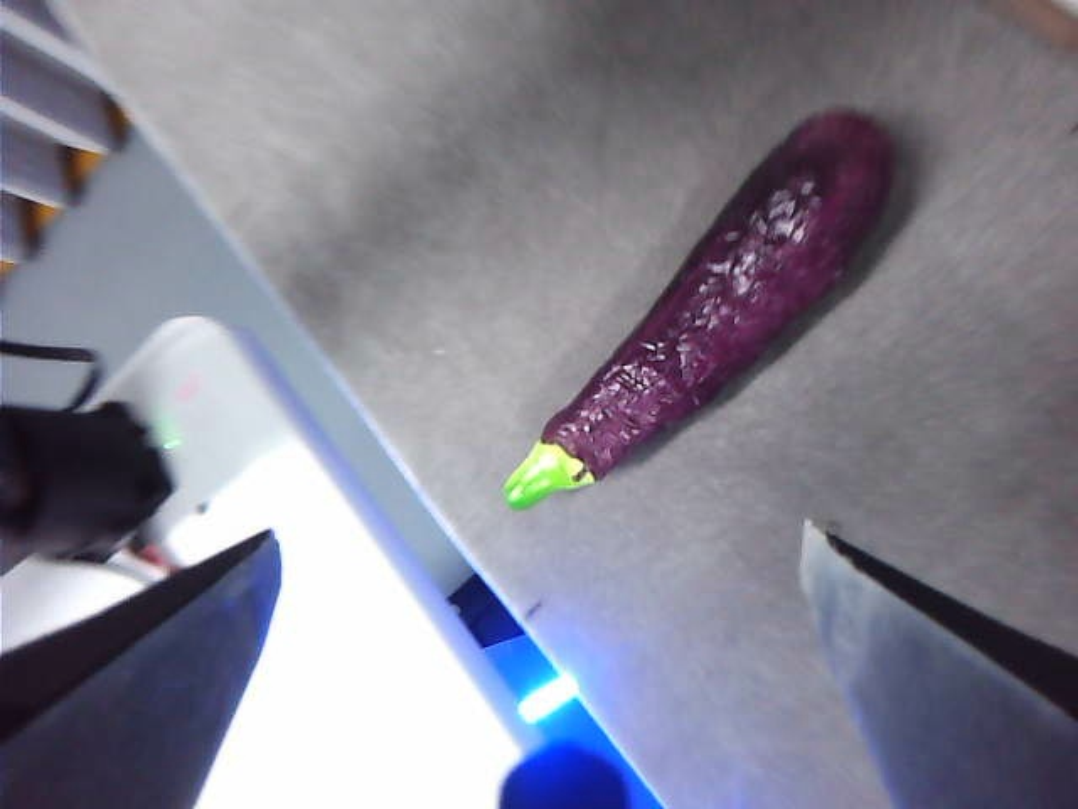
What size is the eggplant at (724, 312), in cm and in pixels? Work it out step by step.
Physical size ≈ 14.7 cm
Edge pixels: (583, 486), (878, 125)
Size in the image = √((878 − 583)² + (486 − 125)²) = 466 px
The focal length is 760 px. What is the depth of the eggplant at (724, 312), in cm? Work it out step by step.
Depth = focal length × physical size / size in the image = 760 × 14.7 / 466 = 24.0 cm
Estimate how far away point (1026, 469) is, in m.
0.24
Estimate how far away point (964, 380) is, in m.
0.25
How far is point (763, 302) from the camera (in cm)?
24.0
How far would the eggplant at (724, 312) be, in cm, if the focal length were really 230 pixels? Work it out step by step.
Depth = focal length × physical size / size in the image = 230 × 14.7 / 466 = 7.3 cm
